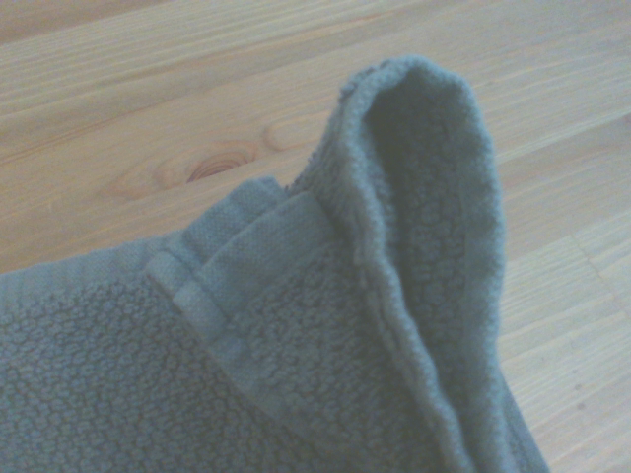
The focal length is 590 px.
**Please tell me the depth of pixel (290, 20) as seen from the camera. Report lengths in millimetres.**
325 mm

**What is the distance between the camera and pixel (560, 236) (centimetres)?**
28.9 cm

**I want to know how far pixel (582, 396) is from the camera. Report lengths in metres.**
0.257 m

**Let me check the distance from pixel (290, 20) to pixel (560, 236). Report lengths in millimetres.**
180 mm

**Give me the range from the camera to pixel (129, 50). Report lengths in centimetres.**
30.2 cm

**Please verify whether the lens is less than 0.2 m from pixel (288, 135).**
No

